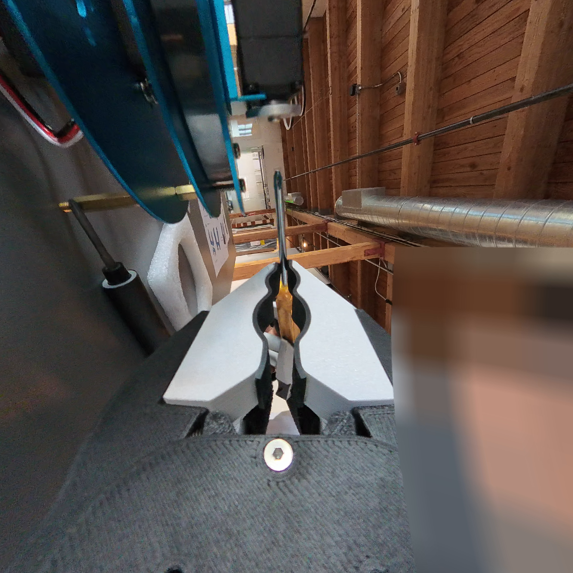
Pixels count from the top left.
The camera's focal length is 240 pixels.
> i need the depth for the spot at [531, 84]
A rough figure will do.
1.54 metres
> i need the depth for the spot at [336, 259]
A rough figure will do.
3.09 metres
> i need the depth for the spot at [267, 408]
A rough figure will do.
0.16 metres
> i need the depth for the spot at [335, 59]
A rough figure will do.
4.31 metres
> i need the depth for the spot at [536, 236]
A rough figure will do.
1.30 metres
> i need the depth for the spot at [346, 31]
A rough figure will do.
4.18 metres
